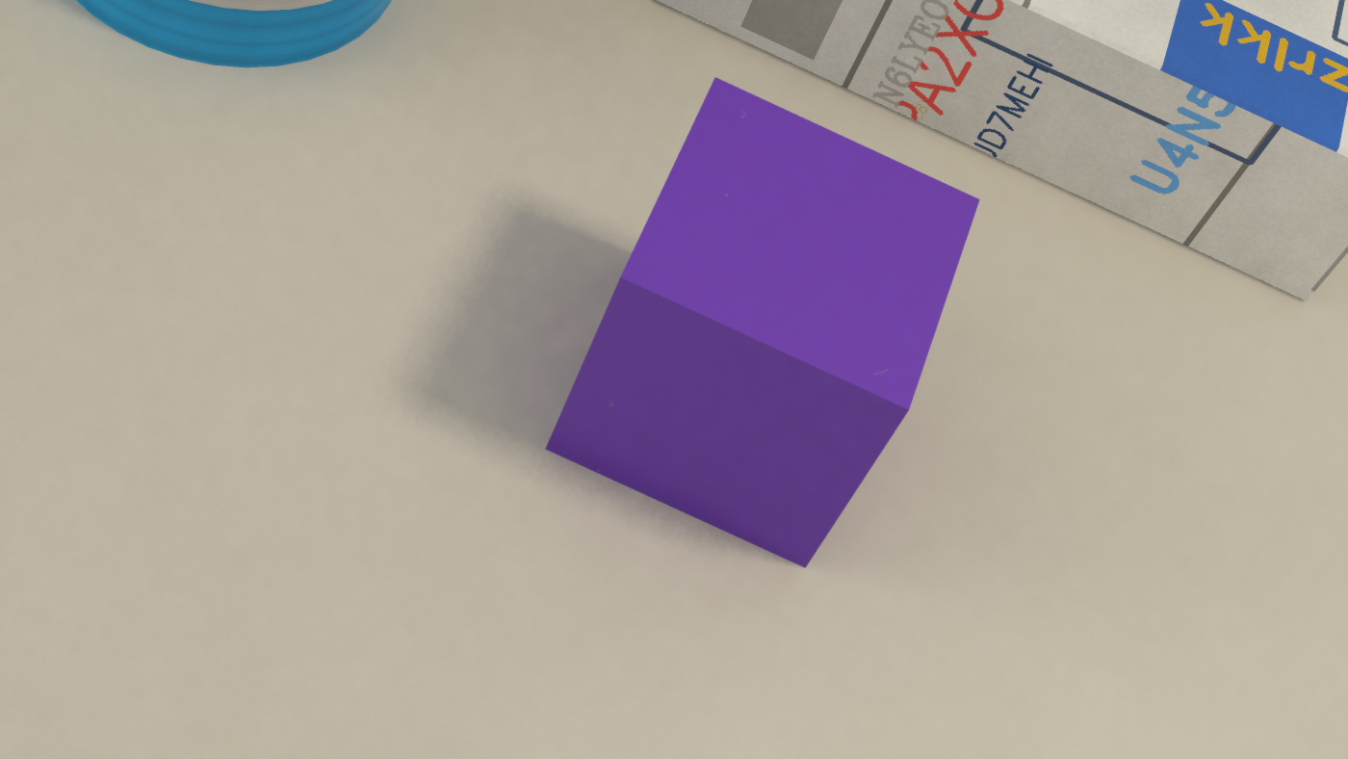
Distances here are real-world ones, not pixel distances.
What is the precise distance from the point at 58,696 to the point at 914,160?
0.199 metres

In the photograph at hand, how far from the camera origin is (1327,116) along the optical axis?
421mm

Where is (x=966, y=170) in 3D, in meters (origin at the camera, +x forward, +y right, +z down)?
(0.441, 0.058, -0.041)

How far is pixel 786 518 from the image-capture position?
367mm

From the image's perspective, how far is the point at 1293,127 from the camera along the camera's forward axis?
0.417 metres

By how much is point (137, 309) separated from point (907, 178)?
0.128 m

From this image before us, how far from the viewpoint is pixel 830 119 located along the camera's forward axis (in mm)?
439

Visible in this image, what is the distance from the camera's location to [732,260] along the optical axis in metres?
0.345

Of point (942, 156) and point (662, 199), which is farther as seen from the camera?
point (942, 156)

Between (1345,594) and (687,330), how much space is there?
0.474ft

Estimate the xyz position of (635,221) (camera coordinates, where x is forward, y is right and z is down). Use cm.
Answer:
(40.9, -0.7, -2.9)

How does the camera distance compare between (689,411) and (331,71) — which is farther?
(331,71)

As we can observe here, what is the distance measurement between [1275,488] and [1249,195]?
0.190 feet

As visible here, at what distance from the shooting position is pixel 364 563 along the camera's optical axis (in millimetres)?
352

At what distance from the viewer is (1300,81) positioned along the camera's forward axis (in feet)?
1.395

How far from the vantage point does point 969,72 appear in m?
0.431

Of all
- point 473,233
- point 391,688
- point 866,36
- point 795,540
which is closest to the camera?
point 391,688

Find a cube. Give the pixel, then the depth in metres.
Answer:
(766, 325), 0.340 metres
